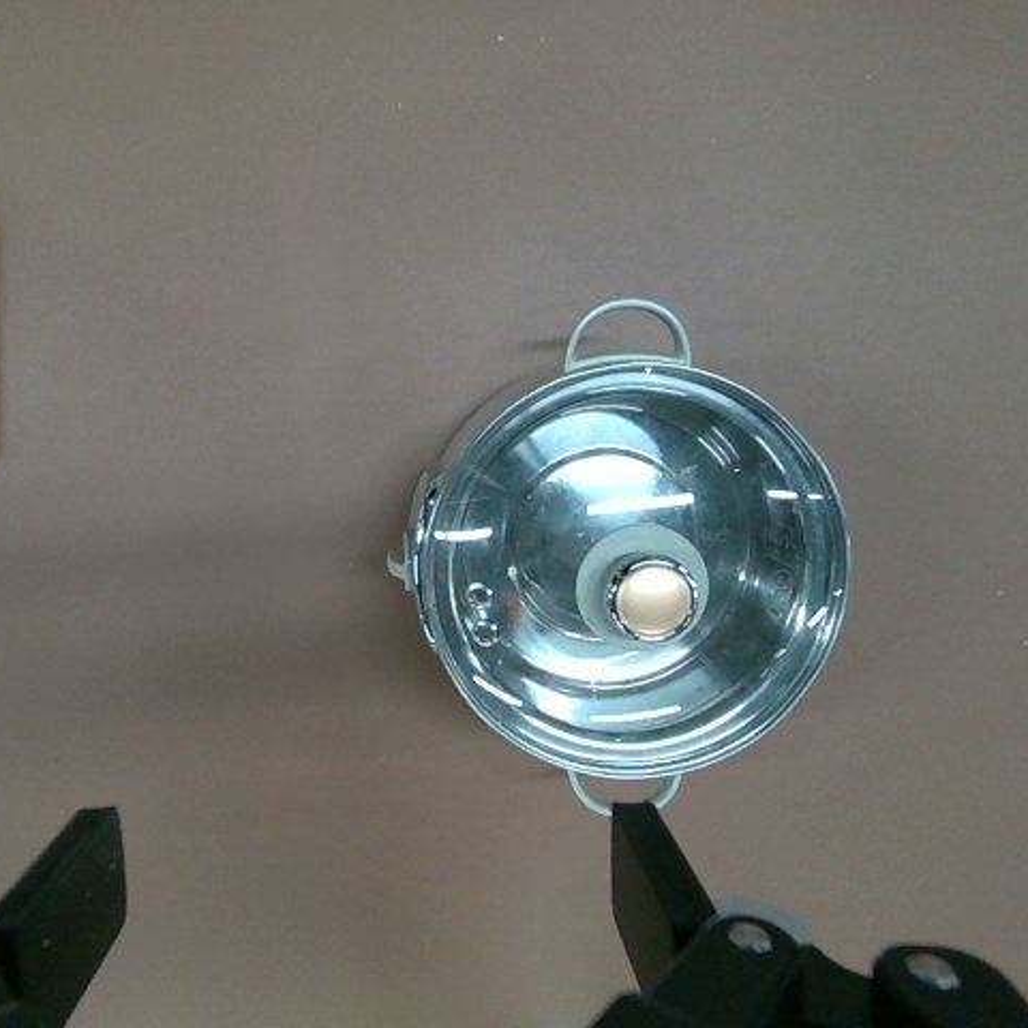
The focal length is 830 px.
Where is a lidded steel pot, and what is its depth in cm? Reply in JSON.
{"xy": [632, 590], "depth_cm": 42.3}
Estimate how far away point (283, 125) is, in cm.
57.1
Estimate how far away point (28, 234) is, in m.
0.589
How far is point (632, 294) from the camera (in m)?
0.575
